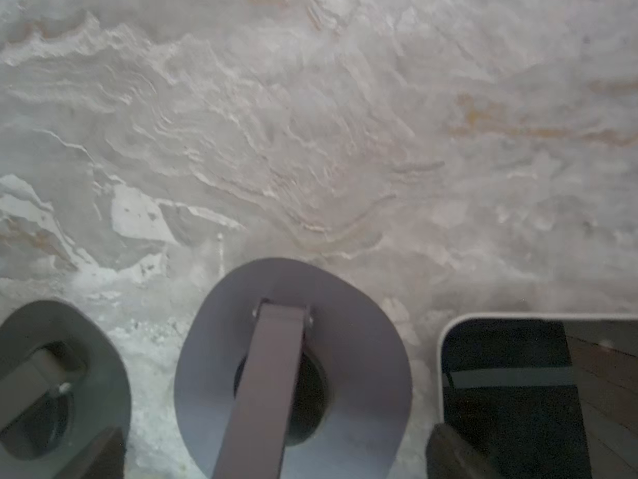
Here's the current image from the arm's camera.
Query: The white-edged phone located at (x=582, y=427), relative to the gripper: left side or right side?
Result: right
